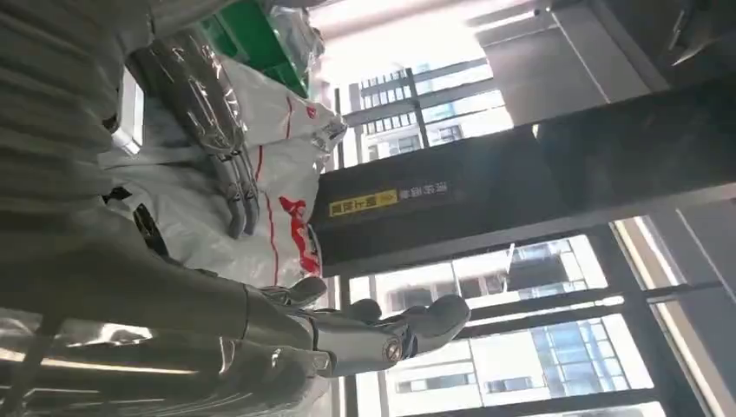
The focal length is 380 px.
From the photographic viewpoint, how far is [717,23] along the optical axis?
31.51 inches

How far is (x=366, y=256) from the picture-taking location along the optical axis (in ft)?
1.316

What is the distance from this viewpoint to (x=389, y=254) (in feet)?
1.318
